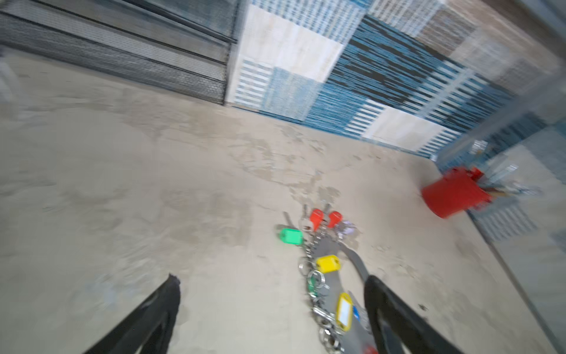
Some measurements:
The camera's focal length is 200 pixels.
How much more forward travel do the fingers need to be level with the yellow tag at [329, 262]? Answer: 17 cm
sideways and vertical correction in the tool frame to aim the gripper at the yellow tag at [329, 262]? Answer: 10 cm to the right, 19 cm down
